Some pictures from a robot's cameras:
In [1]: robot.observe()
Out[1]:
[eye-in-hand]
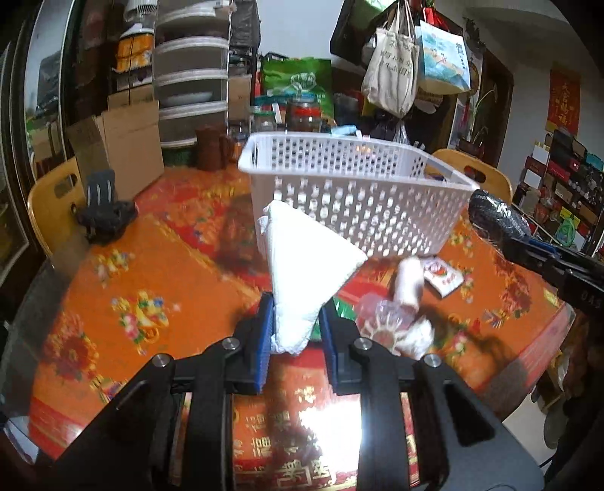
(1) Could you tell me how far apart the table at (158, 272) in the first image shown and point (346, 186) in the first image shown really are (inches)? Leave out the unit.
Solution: 9.6
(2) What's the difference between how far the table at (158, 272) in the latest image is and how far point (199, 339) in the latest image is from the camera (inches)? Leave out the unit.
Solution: 2.5
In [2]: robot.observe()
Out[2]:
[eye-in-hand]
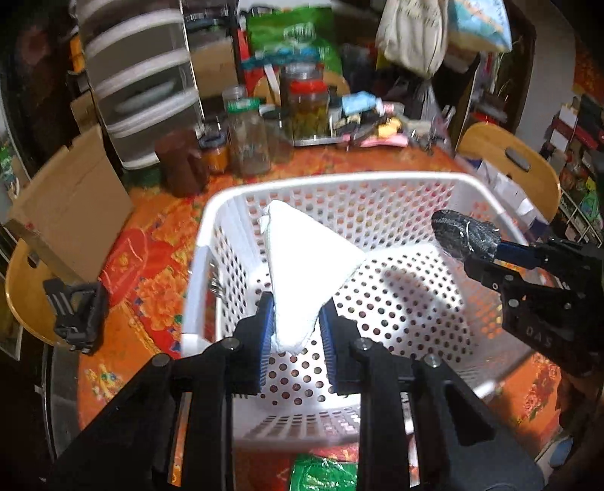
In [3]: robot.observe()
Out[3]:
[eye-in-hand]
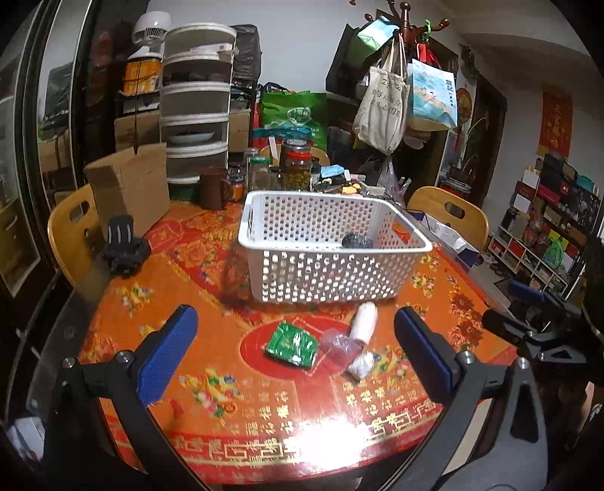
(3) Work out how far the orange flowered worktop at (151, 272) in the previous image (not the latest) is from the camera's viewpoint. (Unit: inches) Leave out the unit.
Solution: 12.2
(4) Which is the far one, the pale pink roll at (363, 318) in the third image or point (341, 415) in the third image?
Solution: pale pink roll at (363, 318) in the third image
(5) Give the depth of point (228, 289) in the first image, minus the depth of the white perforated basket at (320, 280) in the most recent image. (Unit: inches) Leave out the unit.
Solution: -3.5
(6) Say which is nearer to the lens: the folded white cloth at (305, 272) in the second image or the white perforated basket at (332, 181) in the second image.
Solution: folded white cloth
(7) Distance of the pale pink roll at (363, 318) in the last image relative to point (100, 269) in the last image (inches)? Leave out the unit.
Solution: 20.9
